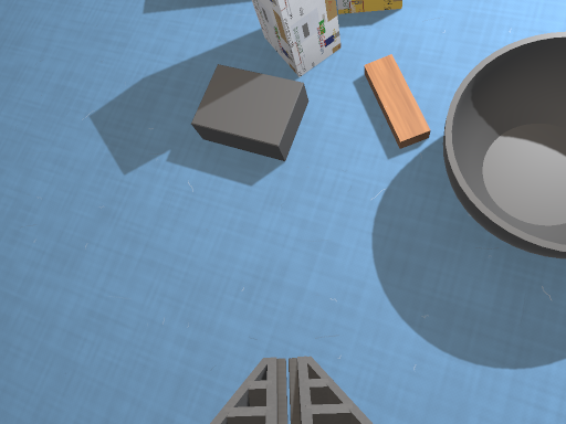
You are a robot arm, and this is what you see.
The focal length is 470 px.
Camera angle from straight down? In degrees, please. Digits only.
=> 21
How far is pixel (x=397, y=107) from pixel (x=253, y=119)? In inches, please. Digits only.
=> 5
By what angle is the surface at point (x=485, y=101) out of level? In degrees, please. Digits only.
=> 59
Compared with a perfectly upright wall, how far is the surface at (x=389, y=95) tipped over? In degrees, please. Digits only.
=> 90
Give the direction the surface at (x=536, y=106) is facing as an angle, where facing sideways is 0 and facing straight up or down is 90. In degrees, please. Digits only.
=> 48
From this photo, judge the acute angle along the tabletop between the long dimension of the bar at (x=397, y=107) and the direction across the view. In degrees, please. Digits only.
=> 72
